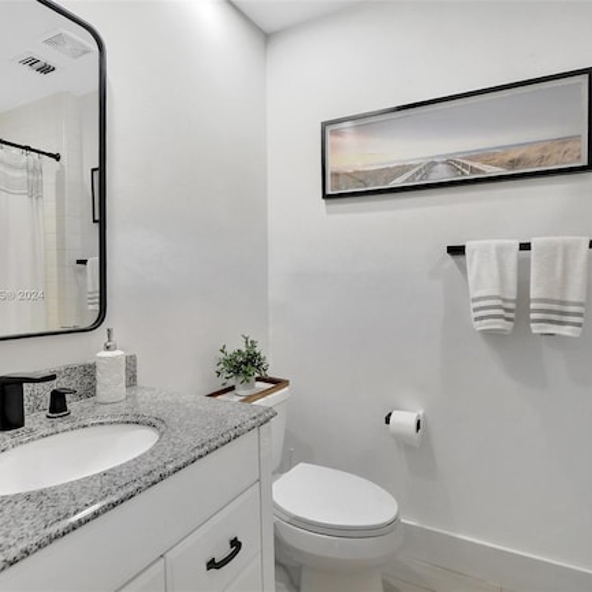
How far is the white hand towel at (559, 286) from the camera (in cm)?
141.0
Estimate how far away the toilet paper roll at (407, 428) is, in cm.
166.9
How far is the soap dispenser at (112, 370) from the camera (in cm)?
112.8
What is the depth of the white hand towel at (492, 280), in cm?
149.7
